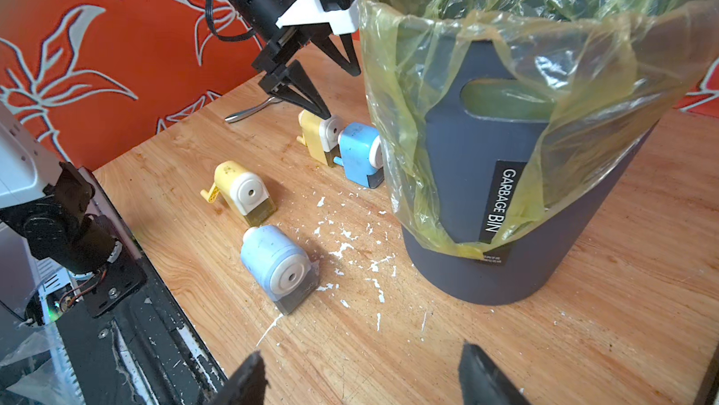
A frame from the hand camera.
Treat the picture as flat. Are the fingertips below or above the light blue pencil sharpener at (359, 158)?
The fingertips appear below the light blue pencil sharpener at (359, 158) in the picture.
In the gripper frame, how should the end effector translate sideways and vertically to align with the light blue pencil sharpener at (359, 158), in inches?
Move the gripper 0.4in to the left and 3.0in down.
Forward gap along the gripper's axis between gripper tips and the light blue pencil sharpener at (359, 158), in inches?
14.4in in the pointing direction.
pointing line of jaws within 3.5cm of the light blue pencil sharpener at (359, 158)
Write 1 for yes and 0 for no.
0
